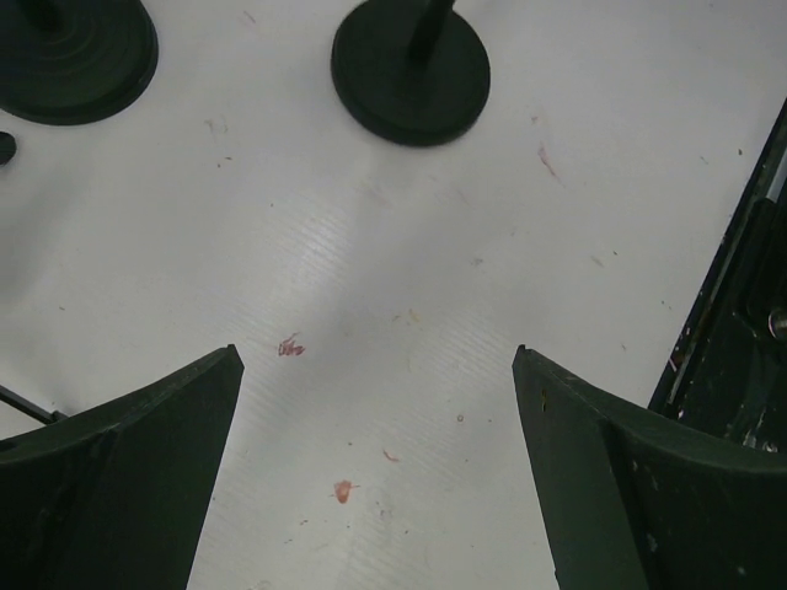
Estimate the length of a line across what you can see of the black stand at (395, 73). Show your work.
Physical size ≈ 11.6 cm
Opposite edges: (332, 73), (490, 73)
Apparent size = 490 − 332 = 158 px
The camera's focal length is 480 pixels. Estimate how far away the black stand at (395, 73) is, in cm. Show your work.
Distance from the camera = focal length × physical size ÷ apparent size = 480 × 11.6 ÷ 158 = 35.2 cm
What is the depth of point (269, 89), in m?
0.323
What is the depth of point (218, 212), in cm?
30.2
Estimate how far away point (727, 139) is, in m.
0.406
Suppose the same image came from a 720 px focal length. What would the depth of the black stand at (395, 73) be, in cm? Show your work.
Distance from the camera = focal length × physical size ÷ apparent size = 720 × 11.6 ÷ 158 = 52.9 cm
